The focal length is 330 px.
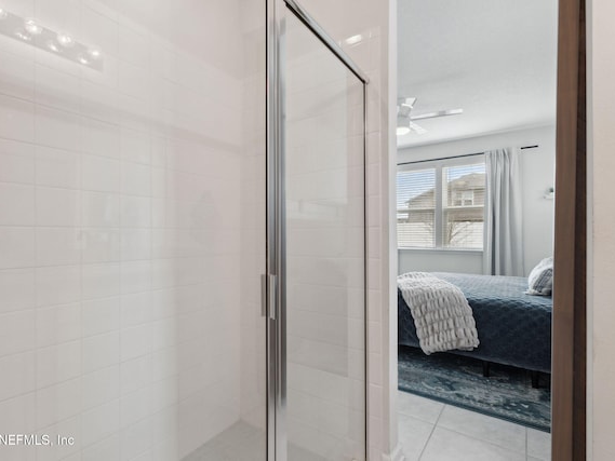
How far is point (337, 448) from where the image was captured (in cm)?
142

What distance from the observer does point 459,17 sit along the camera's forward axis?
2308 millimetres

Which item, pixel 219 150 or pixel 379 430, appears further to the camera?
pixel 379 430

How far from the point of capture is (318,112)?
1.35 m

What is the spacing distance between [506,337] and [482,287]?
746mm

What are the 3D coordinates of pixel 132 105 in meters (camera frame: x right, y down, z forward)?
(-0.64, -0.46, 1.17)

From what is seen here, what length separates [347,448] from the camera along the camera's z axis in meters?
1.48

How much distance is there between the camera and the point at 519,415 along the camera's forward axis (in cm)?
210

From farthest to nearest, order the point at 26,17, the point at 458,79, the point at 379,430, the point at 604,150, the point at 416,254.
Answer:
the point at 416,254 > the point at 458,79 > the point at 379,430 > the point at 604,150 > the point at 26,17

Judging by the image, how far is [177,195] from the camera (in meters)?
1.26

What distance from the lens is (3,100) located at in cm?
89

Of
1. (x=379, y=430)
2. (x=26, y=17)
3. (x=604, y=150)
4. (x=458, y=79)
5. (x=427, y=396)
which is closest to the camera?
(x=26, y=17)

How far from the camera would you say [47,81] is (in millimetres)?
976

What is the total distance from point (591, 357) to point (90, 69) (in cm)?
201

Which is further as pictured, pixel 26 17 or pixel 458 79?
pixel 458 79

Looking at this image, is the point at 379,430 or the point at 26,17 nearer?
the point at 26,17

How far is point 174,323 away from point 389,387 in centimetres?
103

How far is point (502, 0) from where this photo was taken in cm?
214

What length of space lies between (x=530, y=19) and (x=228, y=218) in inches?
103

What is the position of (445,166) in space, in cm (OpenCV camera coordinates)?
(227, -105, 542)

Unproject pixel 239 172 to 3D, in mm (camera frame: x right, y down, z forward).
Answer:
(-258, -219, 1219)

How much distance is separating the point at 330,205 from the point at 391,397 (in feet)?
3.22

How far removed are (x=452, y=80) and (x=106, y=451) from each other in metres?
3.74
